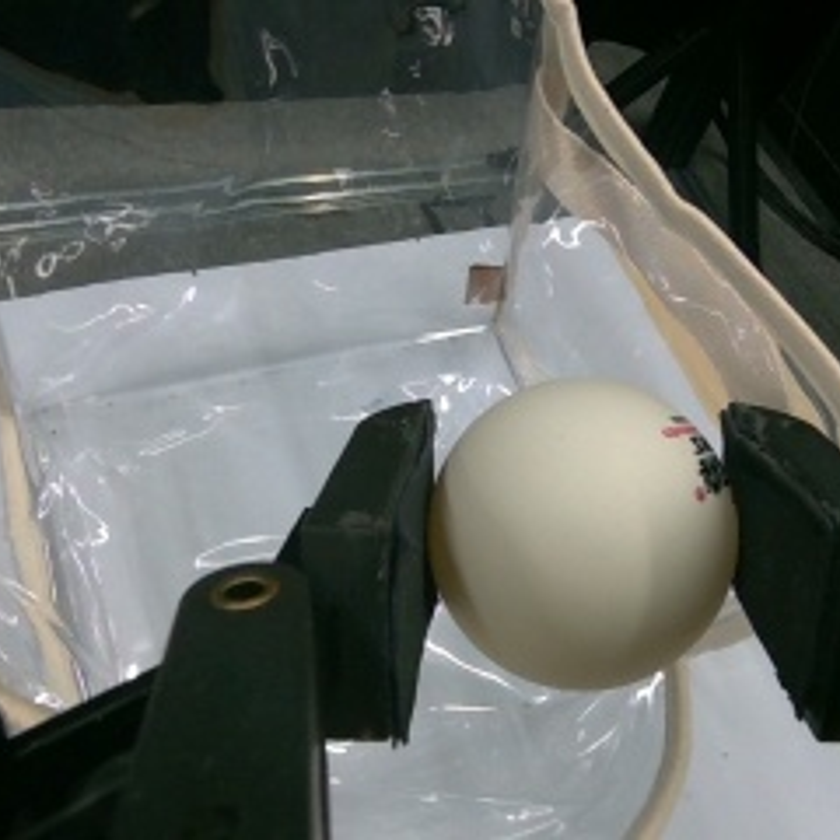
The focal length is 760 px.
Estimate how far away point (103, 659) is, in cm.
29.9
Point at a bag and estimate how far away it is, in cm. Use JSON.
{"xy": [211, 404], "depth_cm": 36.5}
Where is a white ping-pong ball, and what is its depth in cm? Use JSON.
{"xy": [582, 533], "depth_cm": 8.8}
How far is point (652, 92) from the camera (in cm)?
153.9
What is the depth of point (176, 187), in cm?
31.7
